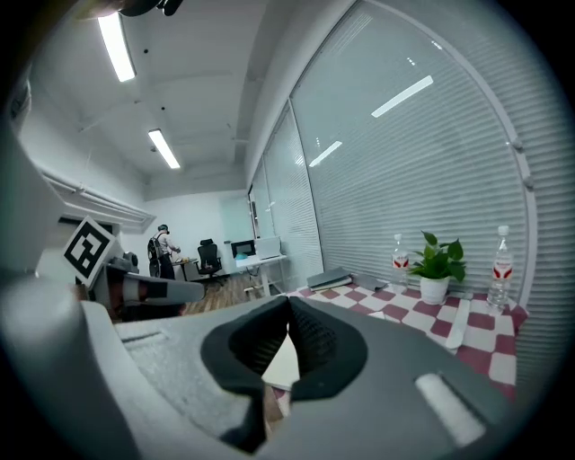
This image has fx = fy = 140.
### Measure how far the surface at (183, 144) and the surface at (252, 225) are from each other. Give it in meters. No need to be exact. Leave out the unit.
2.7

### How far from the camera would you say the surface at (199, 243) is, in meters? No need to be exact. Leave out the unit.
3.3

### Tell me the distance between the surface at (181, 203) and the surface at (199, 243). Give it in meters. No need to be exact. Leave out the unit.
1.3

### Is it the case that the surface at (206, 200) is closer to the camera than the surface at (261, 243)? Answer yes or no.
no

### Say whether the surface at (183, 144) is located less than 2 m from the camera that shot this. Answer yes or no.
no

